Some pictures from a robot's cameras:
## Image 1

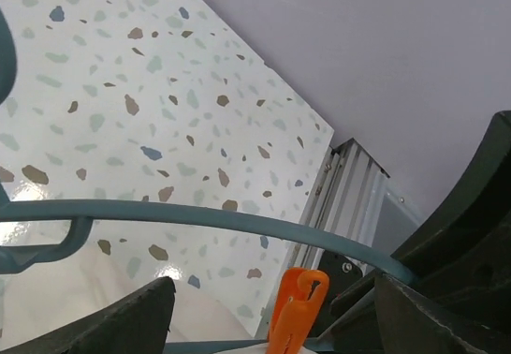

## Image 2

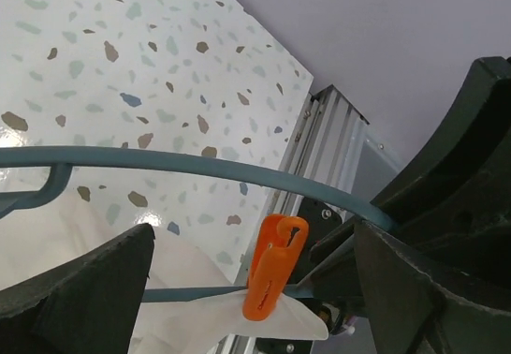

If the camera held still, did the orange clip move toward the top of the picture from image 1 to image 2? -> yes
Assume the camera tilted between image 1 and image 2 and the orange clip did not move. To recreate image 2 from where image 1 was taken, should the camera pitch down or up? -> down
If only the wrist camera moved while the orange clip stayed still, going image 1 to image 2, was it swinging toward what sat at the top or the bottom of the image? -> the bottom
